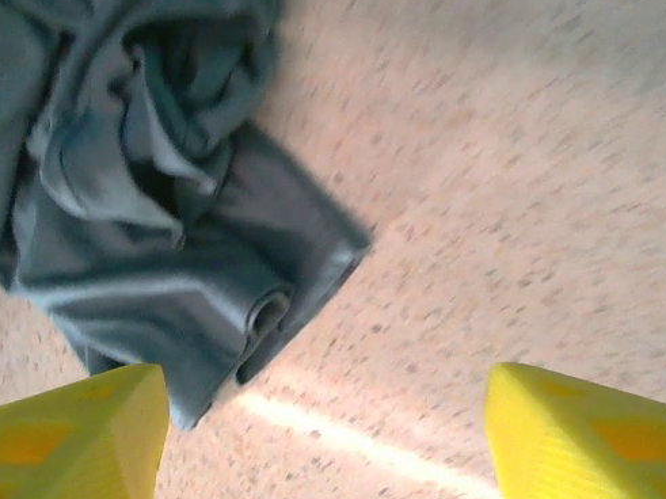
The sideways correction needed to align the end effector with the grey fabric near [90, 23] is 108 millimeters to the left.
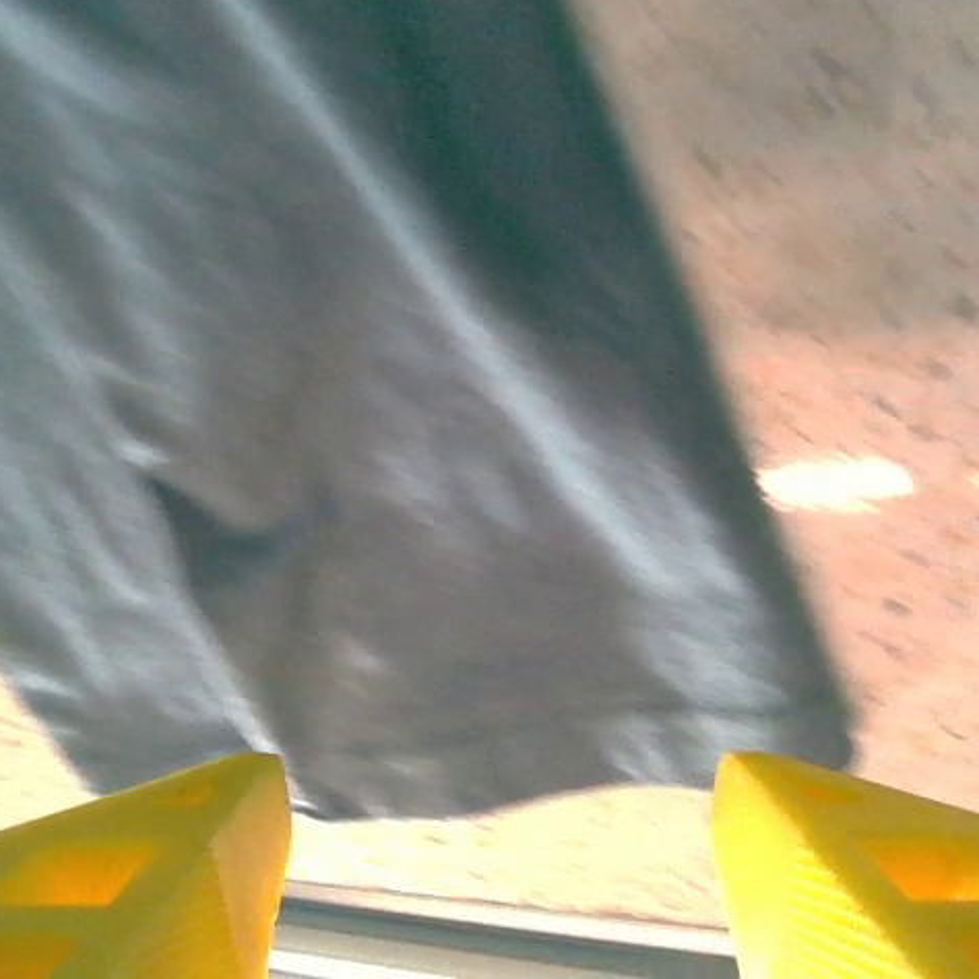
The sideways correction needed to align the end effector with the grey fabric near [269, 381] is 48 millimeters to the left.
